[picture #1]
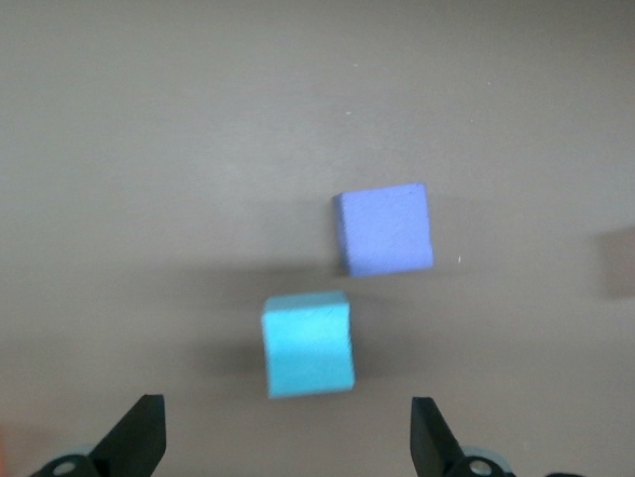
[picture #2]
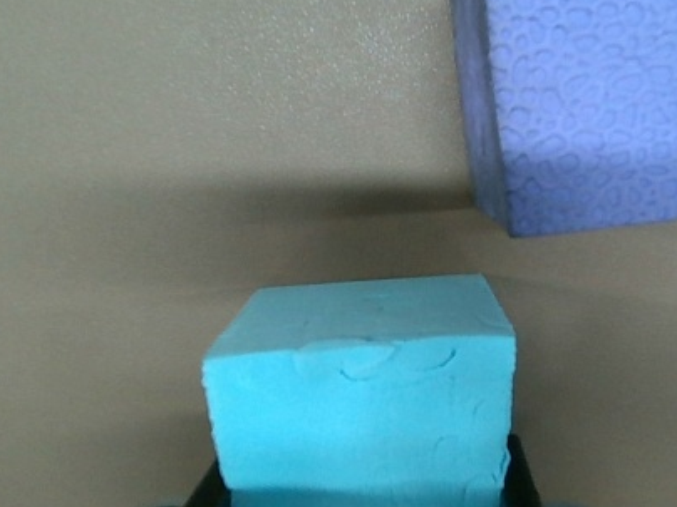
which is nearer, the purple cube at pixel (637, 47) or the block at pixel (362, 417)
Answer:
the purple cube
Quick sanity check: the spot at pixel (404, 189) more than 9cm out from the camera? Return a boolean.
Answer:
True
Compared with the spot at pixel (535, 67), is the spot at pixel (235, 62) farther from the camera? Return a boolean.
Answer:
True
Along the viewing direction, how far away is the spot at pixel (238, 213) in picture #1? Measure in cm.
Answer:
About 34.0cm.
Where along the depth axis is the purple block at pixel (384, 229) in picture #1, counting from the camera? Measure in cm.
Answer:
Looks like 28.6cm.
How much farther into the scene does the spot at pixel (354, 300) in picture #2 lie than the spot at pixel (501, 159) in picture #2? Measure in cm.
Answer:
Around 3.9cm deeper.
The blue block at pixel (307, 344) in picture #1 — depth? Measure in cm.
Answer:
28.8cm from the camera.
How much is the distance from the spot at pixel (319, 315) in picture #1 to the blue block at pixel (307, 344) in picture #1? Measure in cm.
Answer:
The distance is about 2.2cm.
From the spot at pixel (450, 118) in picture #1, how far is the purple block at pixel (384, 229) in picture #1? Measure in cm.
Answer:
Estimated: 12.8cm.
